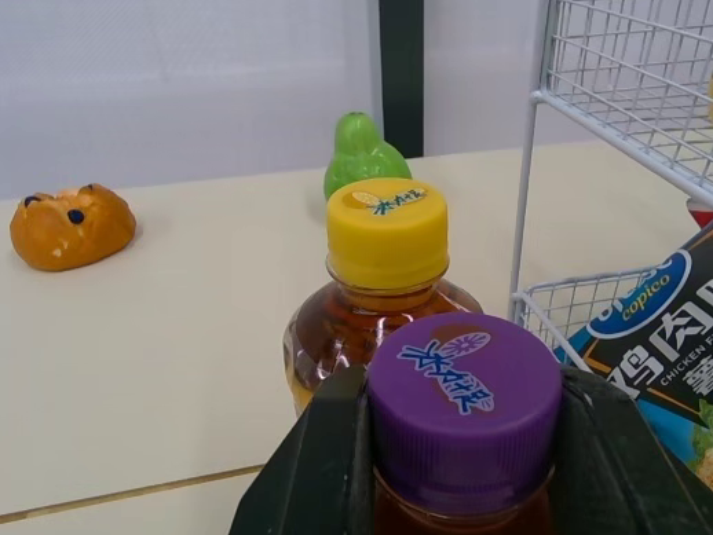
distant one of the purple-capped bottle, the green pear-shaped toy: The green pear-shaped toy.
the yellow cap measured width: 2.8 centimetres.
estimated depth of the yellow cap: 12.3 centimetres.
